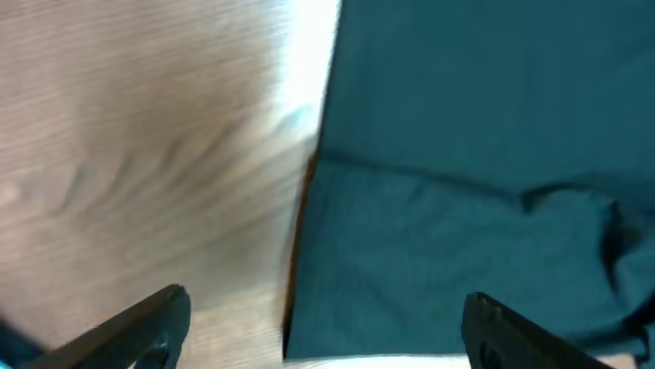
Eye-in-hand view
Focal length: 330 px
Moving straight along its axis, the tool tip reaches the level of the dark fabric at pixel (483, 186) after 15.0 cm.
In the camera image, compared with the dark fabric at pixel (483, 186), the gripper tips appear lower.
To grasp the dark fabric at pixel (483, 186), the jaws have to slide right.
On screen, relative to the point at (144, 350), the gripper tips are higher.
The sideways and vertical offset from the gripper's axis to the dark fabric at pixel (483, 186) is 11.5 cm to the right and 3.6 cm down.
